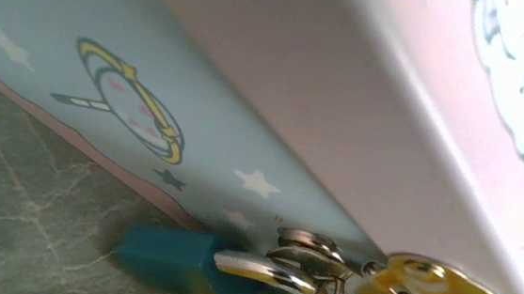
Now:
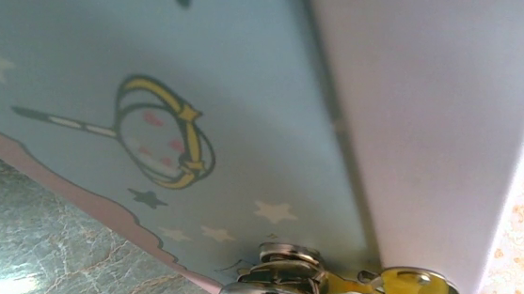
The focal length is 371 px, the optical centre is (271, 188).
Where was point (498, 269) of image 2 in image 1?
out of view
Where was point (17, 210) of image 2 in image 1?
out of view
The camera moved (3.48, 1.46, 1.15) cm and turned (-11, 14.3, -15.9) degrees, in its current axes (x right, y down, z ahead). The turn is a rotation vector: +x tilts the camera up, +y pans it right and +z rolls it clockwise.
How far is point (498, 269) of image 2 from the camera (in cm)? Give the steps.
Same point in image 1: out of view, so can't triangulate
Depth by eye ≈ 53.7 cm
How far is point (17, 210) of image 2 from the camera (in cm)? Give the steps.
Same point in image 1: out of view, so can't triangulate
Depth by eye ≈ 10.4 cm
